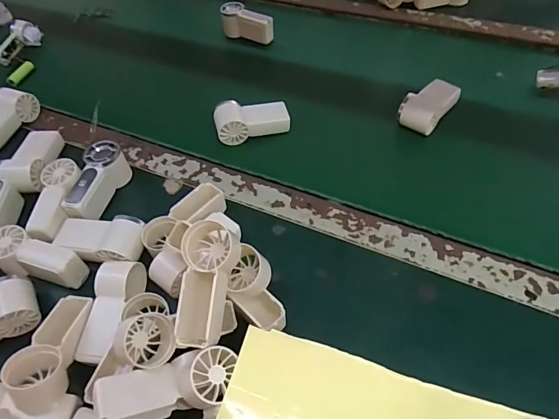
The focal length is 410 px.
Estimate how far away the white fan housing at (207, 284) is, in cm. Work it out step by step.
Edge pixels: (212, 220), (203, 348)
True size ≈ 10.1 cm
Apparent size = √((212 - 203)² + (348 - 220)²) = 128 px
Depth = focal length × true size / apparent size = 410 × 10.1 / 128 = 32.4 cm
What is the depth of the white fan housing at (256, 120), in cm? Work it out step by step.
Edge pixels: (215, 127), (287, 109)
True size ≈ 9.9 cm
Apparent size = √((287 - 215)² + (127 - 109)²) = 74 px
Depth = focal length × true size / apparent size = 410 × 9.9 / 74 = 54.9 cm
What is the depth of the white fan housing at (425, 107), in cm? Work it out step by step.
Edge pixels: (445, 81), (406, 127)
True size ≈ 7.8 cm
Apparent size = √((445 - 406)² + (127 - 81)²) = 60 px
Depth = focal length × true size / apparent size = 410 × 7.8 / 60 = 53.3 cm
